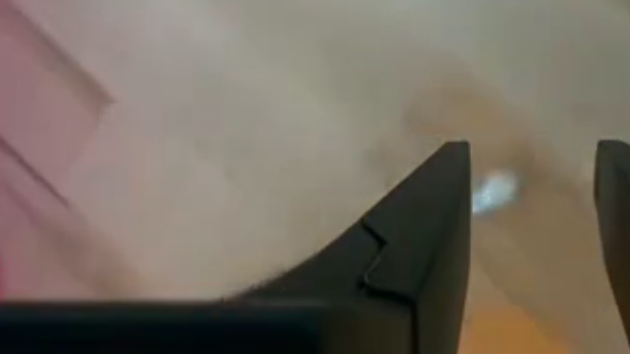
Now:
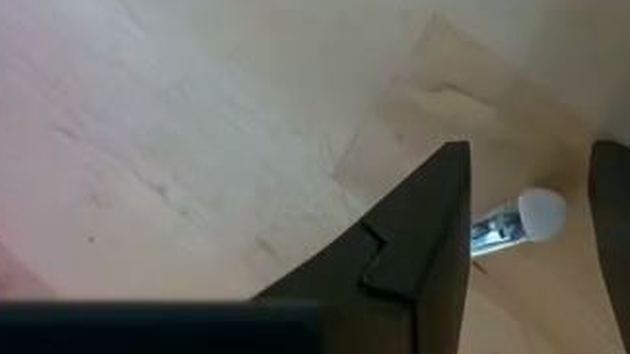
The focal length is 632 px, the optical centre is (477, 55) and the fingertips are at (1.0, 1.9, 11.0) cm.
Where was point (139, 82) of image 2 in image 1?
[233, 97]
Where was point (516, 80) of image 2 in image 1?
[503, 107]
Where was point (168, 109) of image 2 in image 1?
[250, 117]
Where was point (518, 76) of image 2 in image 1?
[505, 105]
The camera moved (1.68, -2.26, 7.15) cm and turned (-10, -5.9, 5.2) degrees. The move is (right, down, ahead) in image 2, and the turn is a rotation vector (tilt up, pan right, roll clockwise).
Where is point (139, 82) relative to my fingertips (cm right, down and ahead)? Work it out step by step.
Same point in image 1: (233, 97)
Lens distortion: small
Without the rotation = (233, 97) rotated by (10, 5.9, -5.2) degrees = (305, 5)
Shift in x = 305 - 139 = 166 px
Pixels from centre = 305 - 477 = -172 px
Depth = (focal length · move right - pixels from centre · move ahead) / shift = (632 · 1.68 - (-172) · 7.15) / 166 = (1061.76 - (-1229.8)) / 166 = 2291.56 / 166 = 13.8 cm
Right of the camera = (x - centre x) · depth / focal length = (139 - 477) · 13.8 / 632 = -7.4 cm
Down from the camera = (y - centre y) · depth / focal length = (82 - 55) · 13.8 / 632 = 0.6 cm
From the fingertips = (right, down, depth) - fingertips = (-7.4, 0.6, 13.8) - (1.0, 1.9, 11.0) = (-8.4, -1.3, 2.8) cm
Would closing now pinch that exact spot? no
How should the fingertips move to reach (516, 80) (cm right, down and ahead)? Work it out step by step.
Same point in image 1: (503, 107)
Lens distortion: small
Without the rotation = (503, 107) rotated by (10, 5.9, -5.2) degrees = (568, -9)
Shift in y = -9 - 80 = -89 px
Pixels from centre = -9 - 55 = -64 px
Depth = (focal length · move down - pixels from centre · move ahead) / shift = (632 · (-2.26) - (-64) · 7.15) / (-89) = (-1428.32 - (-457.6)) / (-89) = -970.72 / (-89) = 10.9 cm
Right of the camera = (x - centre x) · depth / focal length = (516 - 477) · 10.9 / 632 = 0.7 cm
Down from the camera = (y - centre y) · depth / focal length = (80 - 55) · 10.9 / 632 = 0.4 cm
From the fingertips = (right, down, depth) - fingertips = (0.7, 0.4, 10.9) - (1.0, 1.9, 11.0) = (-0.3, -1.5, -0.1) cm
Would closing now pinch that exact spot? maybe
